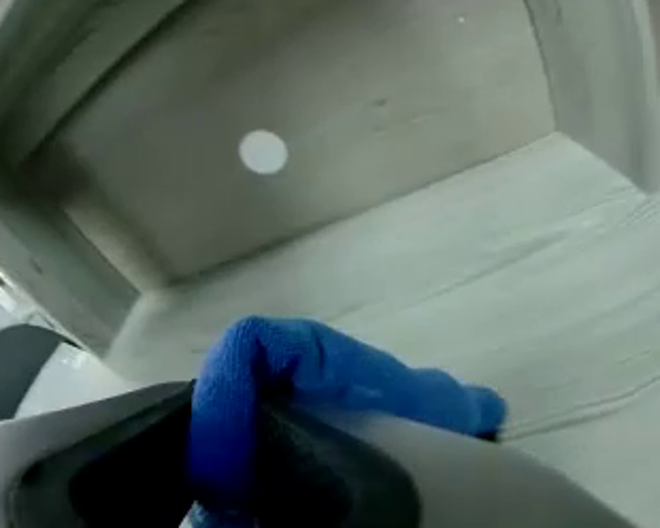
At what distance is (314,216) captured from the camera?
378mm

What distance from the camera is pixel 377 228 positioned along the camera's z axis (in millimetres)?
341

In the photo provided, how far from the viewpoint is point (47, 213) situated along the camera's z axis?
32.9cm

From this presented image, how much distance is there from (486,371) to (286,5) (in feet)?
1.034

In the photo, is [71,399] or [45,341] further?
[45,341]

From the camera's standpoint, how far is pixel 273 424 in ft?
0.286

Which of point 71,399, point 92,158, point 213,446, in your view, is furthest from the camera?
point 71,399

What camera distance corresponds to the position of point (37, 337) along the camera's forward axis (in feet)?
2.141

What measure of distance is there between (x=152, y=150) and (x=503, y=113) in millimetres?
379

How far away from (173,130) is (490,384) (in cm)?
35.4

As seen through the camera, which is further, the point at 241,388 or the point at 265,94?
the point at 265,94

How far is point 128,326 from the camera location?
41.1cm

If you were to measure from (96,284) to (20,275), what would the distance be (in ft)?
0.396

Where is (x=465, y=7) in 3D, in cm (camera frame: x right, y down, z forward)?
(13.6, -21.6, 23.8)

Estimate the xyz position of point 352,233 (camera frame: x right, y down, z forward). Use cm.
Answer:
(2.5, -3.3, 35.5)

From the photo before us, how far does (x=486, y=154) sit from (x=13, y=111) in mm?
542

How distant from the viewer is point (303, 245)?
37.5cm

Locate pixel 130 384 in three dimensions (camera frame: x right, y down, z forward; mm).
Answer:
(-220, 150, 318)

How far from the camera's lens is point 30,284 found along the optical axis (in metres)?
0.287

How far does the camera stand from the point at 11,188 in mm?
276

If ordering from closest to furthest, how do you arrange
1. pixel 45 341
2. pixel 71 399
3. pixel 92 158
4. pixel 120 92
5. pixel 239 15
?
pixel 239 15, pixel 120 92, pixel 92 158, pixel 71 399, pixel 45 341

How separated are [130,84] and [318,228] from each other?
27.0cm

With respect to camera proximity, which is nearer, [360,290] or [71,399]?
[360,290]
